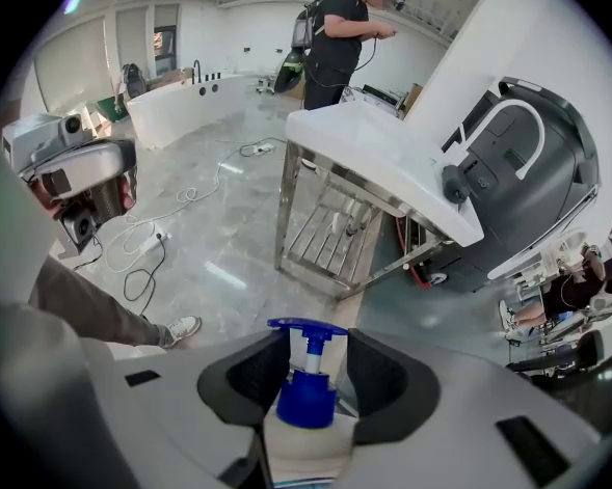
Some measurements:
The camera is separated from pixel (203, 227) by 0.958 metres.
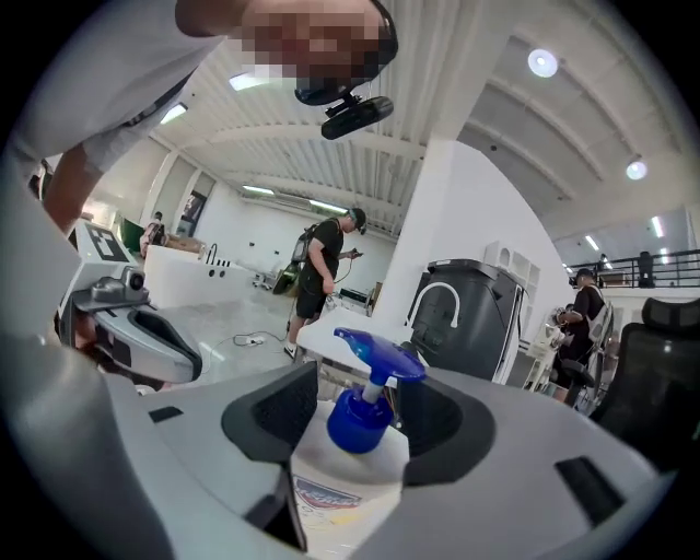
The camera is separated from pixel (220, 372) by 0.955 metres.
